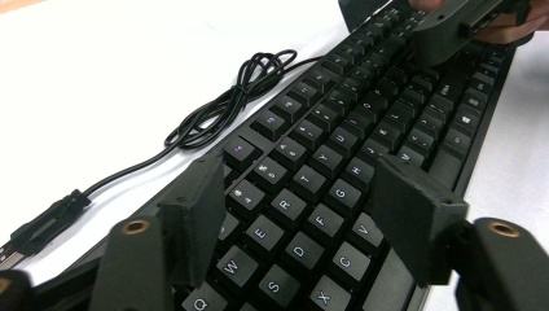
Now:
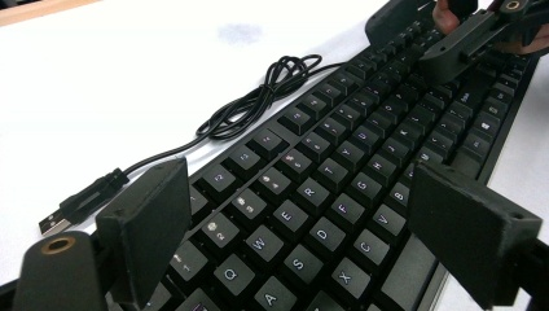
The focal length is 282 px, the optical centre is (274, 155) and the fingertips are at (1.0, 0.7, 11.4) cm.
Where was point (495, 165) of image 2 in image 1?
[476, 161]
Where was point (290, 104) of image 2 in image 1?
[263, 107]
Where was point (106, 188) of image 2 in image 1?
[64, 213]
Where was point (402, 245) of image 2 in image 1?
[383, 256]
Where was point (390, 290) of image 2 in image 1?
[371, 308]
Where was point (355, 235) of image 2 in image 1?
[334, 249]
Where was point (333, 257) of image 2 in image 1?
[311, 275]
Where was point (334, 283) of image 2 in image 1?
[313, 304]
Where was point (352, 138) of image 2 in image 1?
[330, 141]
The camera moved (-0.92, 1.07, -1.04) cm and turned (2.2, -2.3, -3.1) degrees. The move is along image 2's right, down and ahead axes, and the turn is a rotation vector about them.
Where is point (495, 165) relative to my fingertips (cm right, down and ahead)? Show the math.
In image 1: (476, 161)
Lens distortion: small
Without the rotation = (476, 161) rotated by (-2.2, 2.3, 3.1) degrees = (493, 184)
Shift in y = 184 - 165 = 19 px
Pixels from centre = 184 - 155 = 29 px
Depth = (focal length * move down - pixels from centre * move ahead) / shift = (282 * 1.07 - 29 * (-1.04)) / 19 = (301.74 - (-30.16)) / 19 = 331.9 / 19 = 17.5 cm
Right of the camera ~ 13.9 cm
Down from the camera ~ 0.6 cm
Offset = (right, down, depth) - fingertips = (13.9, 0.6, 17.5) - (1.0, 0.7, 11.4) = (12.9, -0.1, 6.1) cm
If I closed now, would that point be between the fingertips? no
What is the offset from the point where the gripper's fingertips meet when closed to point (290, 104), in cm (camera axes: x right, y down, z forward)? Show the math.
In image 1: (263, 107)
Lens distortion: small
Without the rotation = (263, 107) rotated by (-2.2, 2.3, 3.1) degrees = (277, 118)
Shift in y = 118 - 104 = 14 px
Pixels from centre = 118 - 155 = -37 px
Depth = (focal length * move down - pixels from centre * move ahead) / shift = (282 * 1.07 - (-37) * (-1.04)) / 14 = (301.74 - 38.48) / 14 = 263.26 / 14 = 18.8 cm
Right of the camera = (x - centre x) * depth / focal length = (290 - 274) * 18.8 / 282 = 1.1 cm
Down from the camera = (y - centre y) * depth / focal length = (104 - 155) * 18.8 / 282 = -3.4 cm
Offset = (right, down, depth) - fingertips = (1.1, -3.4, 18.8) - (1.0, 0.7, 11.4) = (0.1, -4.1, 7.4) cm
If I closed now, would that point be between the fingertips? no
